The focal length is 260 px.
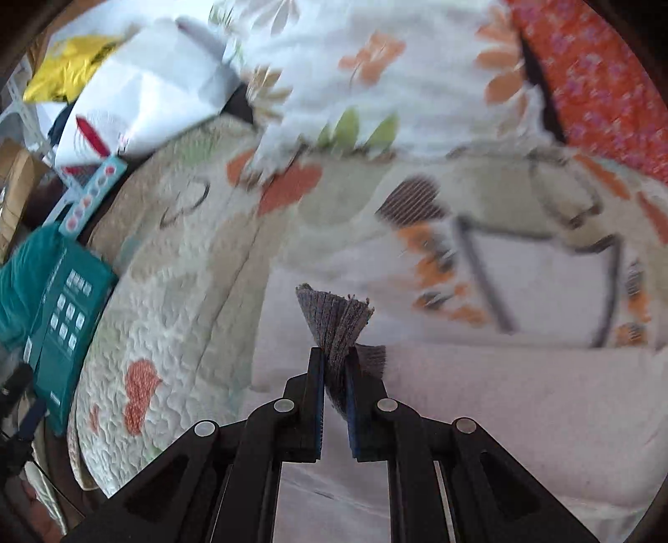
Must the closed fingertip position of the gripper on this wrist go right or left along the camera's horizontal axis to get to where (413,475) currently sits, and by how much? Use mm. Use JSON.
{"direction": "right", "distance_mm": 20}

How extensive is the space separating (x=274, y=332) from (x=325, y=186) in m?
0.182

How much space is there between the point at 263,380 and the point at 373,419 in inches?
4.79

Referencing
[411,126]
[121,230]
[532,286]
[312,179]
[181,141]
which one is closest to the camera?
[532,286]

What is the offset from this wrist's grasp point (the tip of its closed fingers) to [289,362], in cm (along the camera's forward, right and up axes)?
(5.1, -3.1, -1.9)

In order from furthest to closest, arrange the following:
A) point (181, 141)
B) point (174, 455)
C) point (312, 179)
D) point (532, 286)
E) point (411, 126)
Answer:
point (181, 141) > point (312, 179) > point (411, 126) > point (532, 286) > point (174, 455)

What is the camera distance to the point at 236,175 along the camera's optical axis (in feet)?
1.164

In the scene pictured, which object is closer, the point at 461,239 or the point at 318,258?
the point at 461,239

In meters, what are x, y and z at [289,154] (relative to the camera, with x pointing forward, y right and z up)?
(0.325, -0.057, 0.187)

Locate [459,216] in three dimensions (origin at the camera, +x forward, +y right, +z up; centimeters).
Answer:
(21.2, 12.1, 6.6)

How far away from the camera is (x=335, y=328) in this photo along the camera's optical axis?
12.1 centimetres

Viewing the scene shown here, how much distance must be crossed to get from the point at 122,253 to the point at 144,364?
0.860ft

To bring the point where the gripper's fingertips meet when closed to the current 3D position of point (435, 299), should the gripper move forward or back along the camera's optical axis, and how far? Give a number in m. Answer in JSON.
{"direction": "forward", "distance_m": 0.052}

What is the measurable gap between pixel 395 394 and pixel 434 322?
0.193 feet

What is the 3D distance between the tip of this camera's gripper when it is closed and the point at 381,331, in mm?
62

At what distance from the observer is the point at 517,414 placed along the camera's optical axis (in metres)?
0.119

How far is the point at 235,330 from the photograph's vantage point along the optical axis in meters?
0.230

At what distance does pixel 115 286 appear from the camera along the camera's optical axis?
1.067 feet

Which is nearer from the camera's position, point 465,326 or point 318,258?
point 465,326

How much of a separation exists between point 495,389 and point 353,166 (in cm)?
27.5

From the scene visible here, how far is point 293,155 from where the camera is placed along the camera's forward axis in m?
0.326

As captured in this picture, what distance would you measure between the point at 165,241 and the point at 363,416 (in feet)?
1.265

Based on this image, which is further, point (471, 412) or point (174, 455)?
point (471, 412)

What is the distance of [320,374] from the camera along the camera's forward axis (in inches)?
3.91

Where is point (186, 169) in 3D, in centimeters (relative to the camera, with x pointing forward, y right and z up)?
(44.3, -30.7, 25.1)

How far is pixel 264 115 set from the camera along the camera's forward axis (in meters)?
0.308

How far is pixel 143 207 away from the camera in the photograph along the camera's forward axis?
1.306 feet
